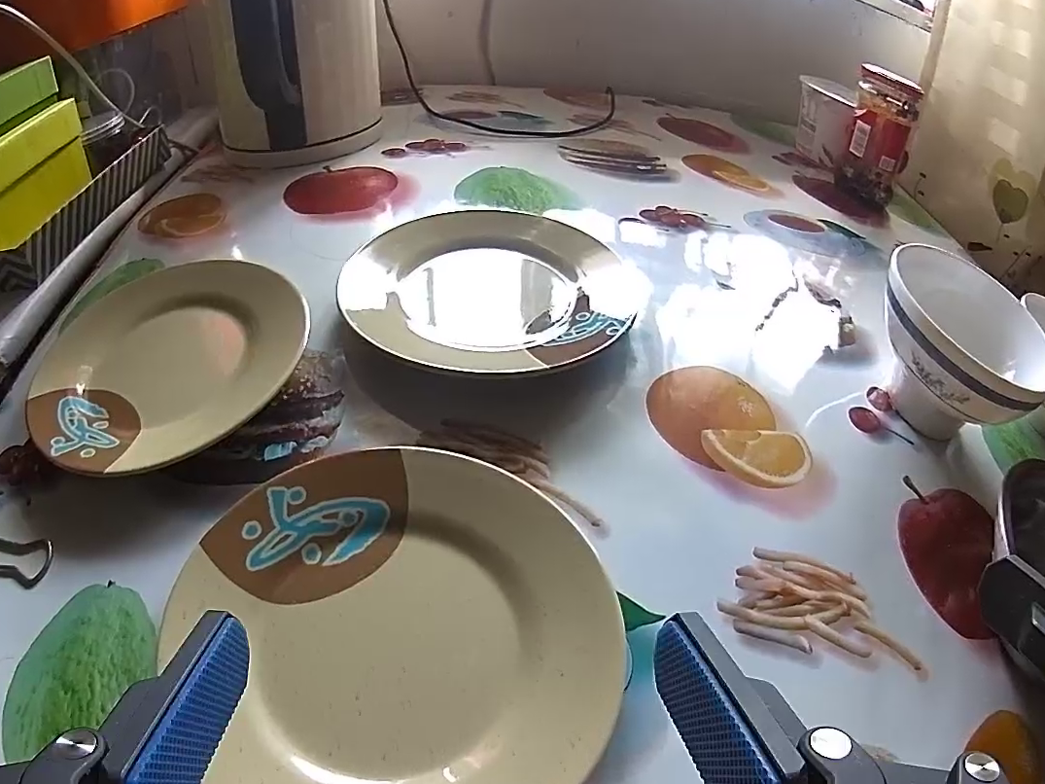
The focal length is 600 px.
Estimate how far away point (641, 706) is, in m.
0.172
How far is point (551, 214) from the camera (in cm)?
36.5
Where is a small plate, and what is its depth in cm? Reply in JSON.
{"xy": [177, 358], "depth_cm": 26.9}
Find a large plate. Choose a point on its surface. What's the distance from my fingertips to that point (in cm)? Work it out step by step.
Where the fingertips would meet: at (444, 616), depth ≈ 13.1 cm
Large plate: at (469, 292), depth ≈ 30.2 cm
Forward = object depth − fingertip depth = 30.2 − 13.1 = 17.1 cm
Right of the fingertips ≈ 1.2 cm
Down from the fingertips ≈ -12.2 cm
Total distance = √(forward² + right² + down²) = √(17.1² + 1.2² + (-12.2)²) = 21.0 cm
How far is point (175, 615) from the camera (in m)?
0.180
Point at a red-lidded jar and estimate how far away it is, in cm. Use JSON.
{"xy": [885, 99], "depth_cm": 34.5}
